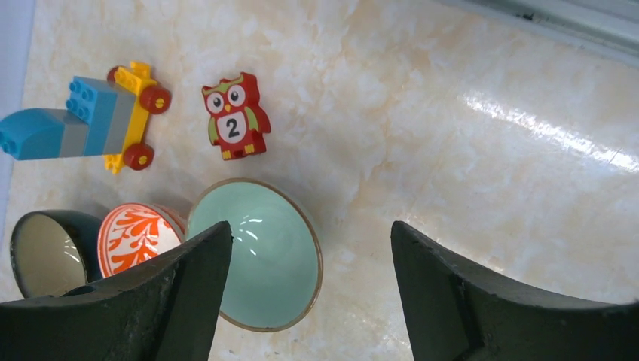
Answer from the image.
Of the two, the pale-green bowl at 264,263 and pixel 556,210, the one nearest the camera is pixel 556,210.
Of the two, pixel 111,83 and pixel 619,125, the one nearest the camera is pixel 619,125.
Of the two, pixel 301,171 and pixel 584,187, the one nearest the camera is pixel 584,187.
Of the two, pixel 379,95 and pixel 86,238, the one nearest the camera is pixel 379,95.
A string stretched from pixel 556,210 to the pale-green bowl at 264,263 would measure 22.4 centimetres.
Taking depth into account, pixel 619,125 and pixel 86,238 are 44.5 centimetres apart.
